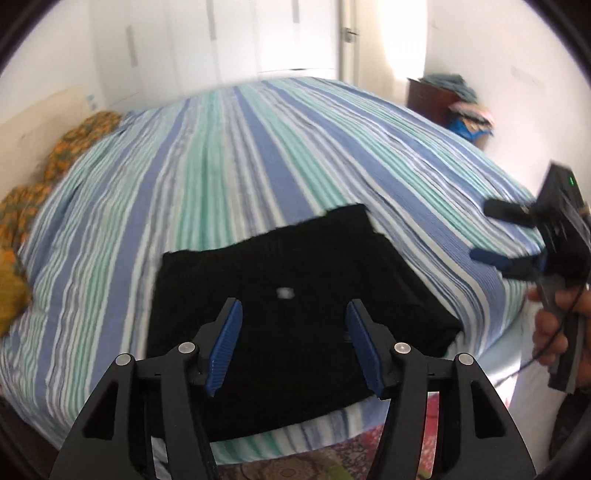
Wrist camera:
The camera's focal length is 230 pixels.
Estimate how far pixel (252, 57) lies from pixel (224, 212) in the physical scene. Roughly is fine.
about 2.12 metres
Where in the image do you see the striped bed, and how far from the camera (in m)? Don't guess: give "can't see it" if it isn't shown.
(258, 155), 0.58 metres
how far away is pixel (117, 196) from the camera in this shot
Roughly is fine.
about 0.51 metres
